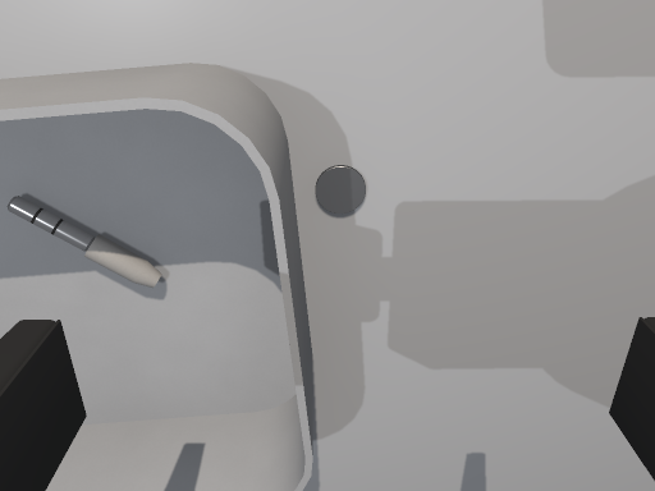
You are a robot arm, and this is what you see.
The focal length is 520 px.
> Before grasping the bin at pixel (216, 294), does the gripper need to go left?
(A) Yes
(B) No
(A) Yes
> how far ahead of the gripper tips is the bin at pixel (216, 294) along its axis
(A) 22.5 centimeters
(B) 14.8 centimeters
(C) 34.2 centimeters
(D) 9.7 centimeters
(D) 9.7 centimeters
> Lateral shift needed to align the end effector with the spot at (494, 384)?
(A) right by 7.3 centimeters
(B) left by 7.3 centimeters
(A) right by 7.3 centimeters
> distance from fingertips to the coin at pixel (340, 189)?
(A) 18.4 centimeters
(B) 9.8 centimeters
(B) 9.8 centimeters
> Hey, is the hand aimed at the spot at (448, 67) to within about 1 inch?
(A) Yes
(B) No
(B) No
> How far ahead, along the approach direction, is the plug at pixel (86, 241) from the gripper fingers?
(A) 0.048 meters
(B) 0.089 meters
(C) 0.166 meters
(B) 0.089 meters
